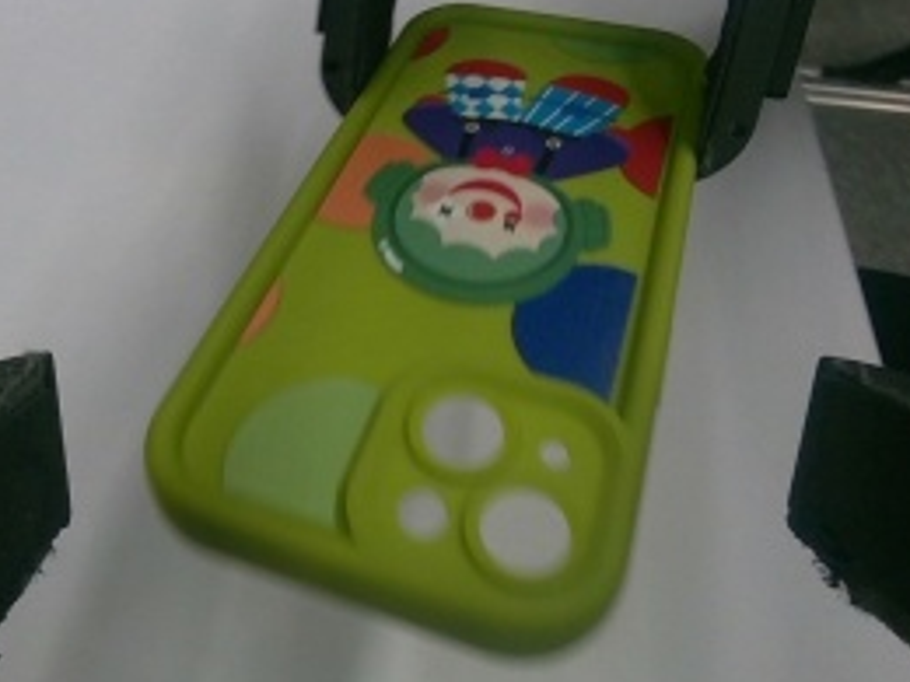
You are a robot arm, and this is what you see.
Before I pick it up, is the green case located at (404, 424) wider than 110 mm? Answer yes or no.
no
